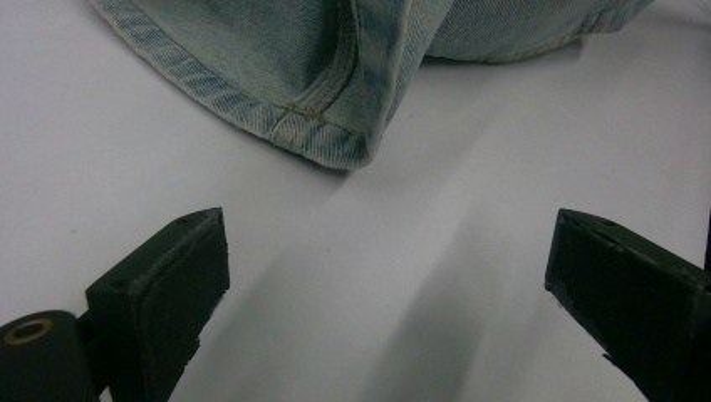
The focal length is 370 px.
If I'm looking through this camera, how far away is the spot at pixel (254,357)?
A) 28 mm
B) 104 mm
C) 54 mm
B)
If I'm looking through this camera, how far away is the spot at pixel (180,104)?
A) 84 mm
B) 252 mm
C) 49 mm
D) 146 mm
D)
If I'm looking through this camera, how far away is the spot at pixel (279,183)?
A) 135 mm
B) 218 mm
A)
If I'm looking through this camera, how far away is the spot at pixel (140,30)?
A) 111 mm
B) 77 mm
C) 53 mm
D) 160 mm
D)
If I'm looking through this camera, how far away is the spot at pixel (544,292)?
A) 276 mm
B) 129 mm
B)
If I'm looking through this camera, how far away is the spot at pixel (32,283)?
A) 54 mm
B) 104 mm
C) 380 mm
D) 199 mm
B)
